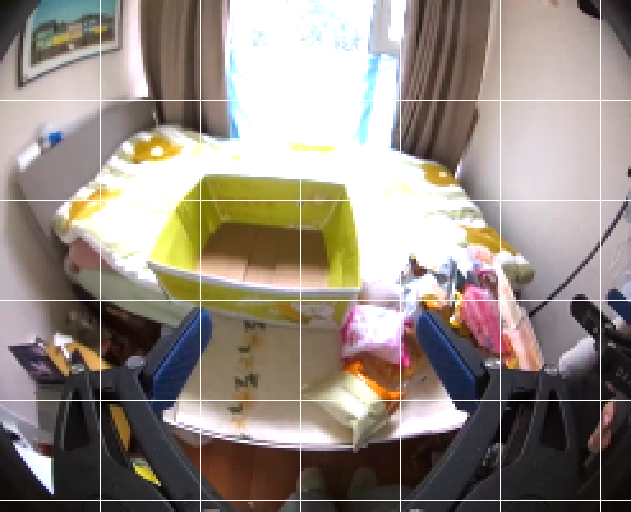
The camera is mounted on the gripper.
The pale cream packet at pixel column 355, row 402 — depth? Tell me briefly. Depth: 0.248 meters.
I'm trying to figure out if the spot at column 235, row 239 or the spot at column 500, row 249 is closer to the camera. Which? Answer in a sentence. The spot at column 235, row 239 is nearer the lens.
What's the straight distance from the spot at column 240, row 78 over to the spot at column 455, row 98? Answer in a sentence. The distance is about 1.373 meters.
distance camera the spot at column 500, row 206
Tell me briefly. Estimated at 0.985 meters.
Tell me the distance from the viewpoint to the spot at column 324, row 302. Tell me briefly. Somewhere near 0.309 meters.
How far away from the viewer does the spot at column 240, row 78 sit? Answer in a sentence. It's 1.284 meters away.
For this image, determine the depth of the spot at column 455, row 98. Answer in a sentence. I'd estimate 1.125 meters.
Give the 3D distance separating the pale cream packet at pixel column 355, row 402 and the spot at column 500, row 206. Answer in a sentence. It's about 1.226 meters.
